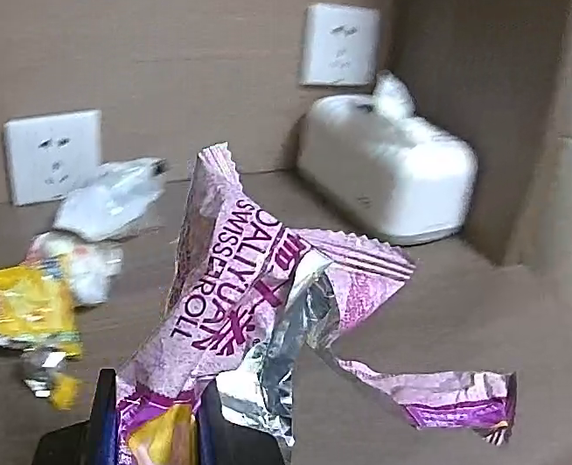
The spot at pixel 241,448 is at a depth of 8.8 cm.
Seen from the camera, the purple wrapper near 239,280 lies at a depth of 10.4 cm.
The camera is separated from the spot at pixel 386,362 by 36.1 cm.
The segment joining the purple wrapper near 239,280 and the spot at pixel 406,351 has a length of 29.6 cm.
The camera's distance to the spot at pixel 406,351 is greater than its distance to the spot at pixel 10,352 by 6.5 cm.
